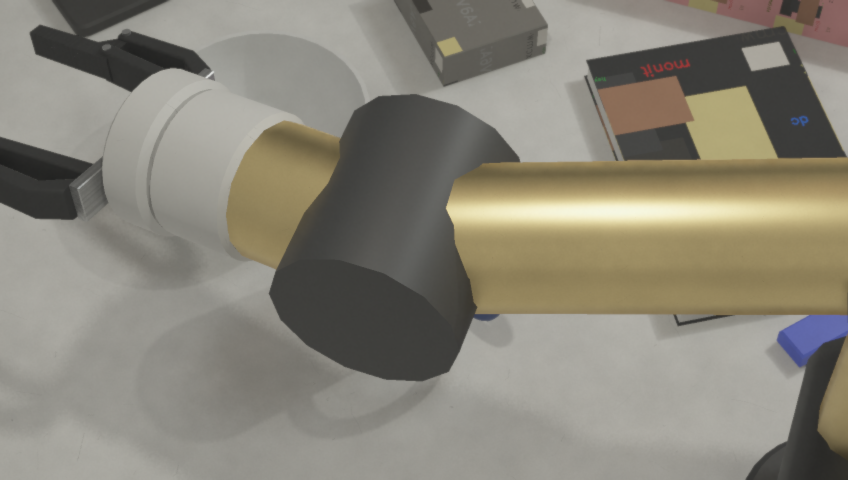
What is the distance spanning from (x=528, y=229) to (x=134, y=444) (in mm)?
364

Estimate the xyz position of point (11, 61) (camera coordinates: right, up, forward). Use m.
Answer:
(-0.277, 0.120, 1.119)

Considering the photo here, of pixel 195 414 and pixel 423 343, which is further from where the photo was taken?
pixel 195 414

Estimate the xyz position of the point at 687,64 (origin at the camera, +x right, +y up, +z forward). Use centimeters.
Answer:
(17.4, 11.6, 109.6)

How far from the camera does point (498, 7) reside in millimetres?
1107

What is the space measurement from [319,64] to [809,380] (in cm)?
39.2

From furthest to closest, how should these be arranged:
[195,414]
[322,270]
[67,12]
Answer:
1. [67,12]
2. [195,414]
3. [322,270]

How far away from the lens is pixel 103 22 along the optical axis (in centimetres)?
112.7

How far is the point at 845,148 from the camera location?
107.7 cm

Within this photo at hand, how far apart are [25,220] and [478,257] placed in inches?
17.77

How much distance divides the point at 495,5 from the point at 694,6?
0.472 feet

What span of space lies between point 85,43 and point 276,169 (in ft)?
0.578

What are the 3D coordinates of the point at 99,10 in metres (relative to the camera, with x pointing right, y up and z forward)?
(-0.220, 0.156, 1.129)

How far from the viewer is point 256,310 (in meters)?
1.003

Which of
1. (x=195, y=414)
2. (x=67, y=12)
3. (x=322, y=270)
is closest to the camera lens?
(x=322, y=270)

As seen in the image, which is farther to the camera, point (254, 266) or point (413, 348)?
point (254, 266)

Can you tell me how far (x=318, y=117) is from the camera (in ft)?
3.530

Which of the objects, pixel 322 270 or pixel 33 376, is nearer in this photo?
pixel 322 270

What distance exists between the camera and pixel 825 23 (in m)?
1.116

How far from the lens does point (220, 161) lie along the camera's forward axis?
724 mm

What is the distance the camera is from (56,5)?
3.746 ft

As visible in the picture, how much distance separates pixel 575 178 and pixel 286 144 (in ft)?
0.424

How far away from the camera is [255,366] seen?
98.1 cm
